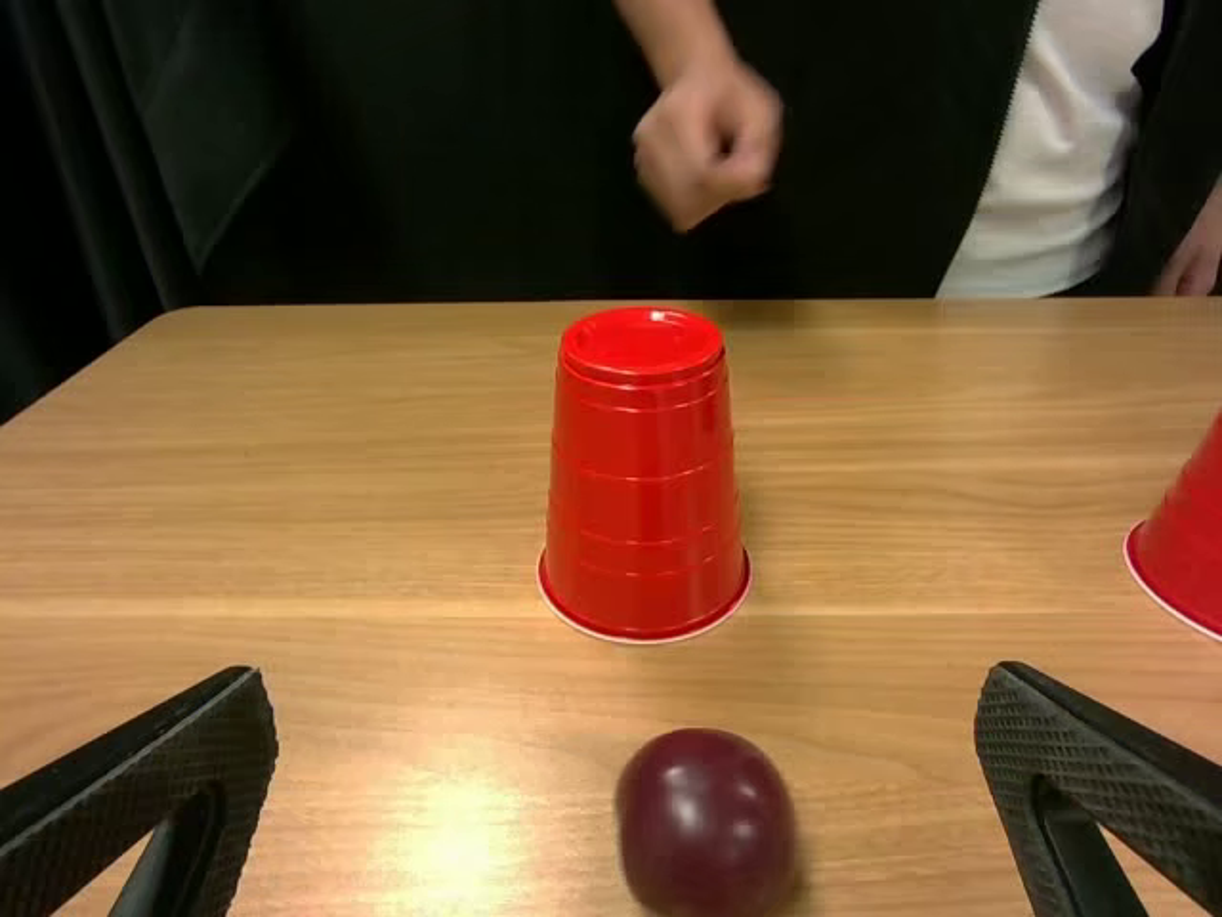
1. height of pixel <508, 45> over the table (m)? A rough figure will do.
0.18 metres
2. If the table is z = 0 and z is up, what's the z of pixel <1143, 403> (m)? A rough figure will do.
0.00 metres
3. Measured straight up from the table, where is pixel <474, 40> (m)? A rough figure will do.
0.19 metres
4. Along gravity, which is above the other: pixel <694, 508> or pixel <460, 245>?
Pixel <694, 508>
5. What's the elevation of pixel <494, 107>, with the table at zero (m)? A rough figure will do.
0.14 metres
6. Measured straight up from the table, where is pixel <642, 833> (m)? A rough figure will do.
0.04 metres
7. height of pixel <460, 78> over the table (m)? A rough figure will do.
0.16 metres
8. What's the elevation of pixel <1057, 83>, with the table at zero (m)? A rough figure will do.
0.15 metres
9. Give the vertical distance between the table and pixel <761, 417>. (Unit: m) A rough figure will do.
0.00 metres
